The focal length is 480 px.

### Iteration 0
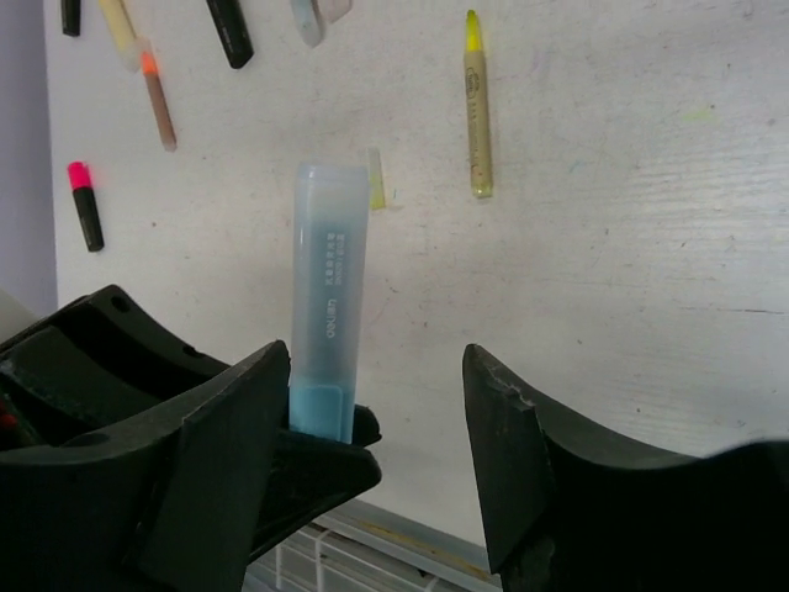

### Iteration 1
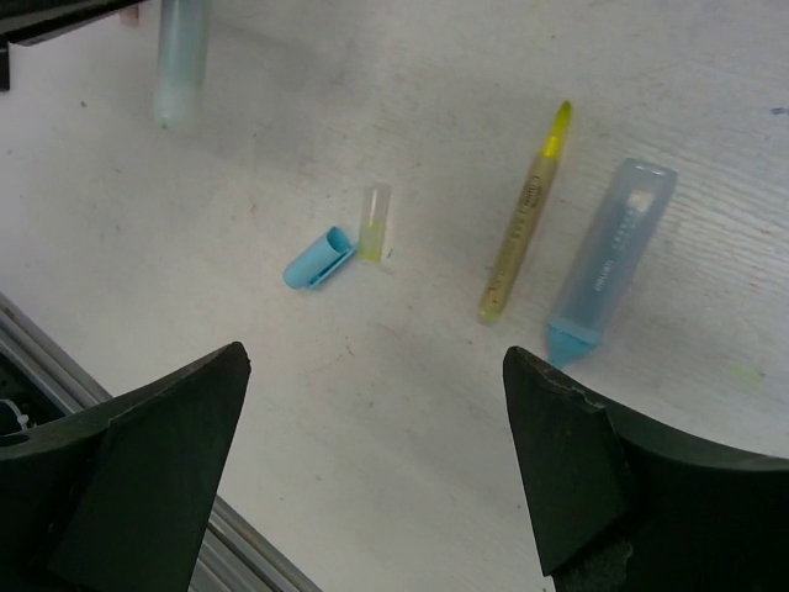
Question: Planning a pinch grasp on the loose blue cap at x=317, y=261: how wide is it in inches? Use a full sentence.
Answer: The true width of the loose blue cap at x=317, y=261 is 0.7 in.

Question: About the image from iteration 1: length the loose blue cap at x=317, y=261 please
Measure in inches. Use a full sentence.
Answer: A ruler laid along the loose blue cap at x=317, y=261 would read about 1.7 in.

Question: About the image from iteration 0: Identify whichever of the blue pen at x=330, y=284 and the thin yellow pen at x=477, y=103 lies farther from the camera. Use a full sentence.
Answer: Of the blue pen at x=330, y=284 and the thin yellow pen at x=477, y=103, the one with the larger depth is the thin yellow pen.

